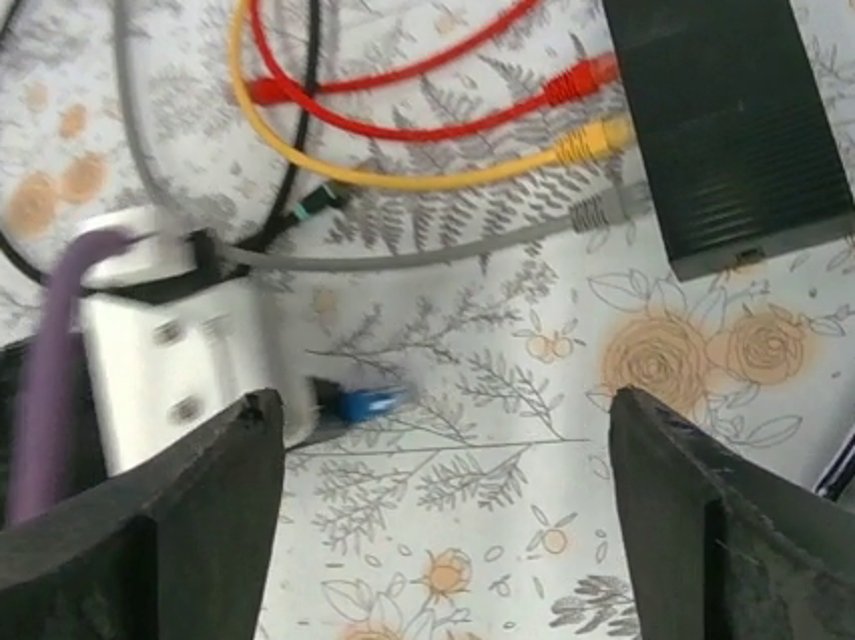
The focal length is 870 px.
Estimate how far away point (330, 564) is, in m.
0.37
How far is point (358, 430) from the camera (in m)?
0.38
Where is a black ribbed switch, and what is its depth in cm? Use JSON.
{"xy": [721, 93], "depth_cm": 31.8}
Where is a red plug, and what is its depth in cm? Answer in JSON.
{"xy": [593, 73], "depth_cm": 35.2}
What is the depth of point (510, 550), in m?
0.34
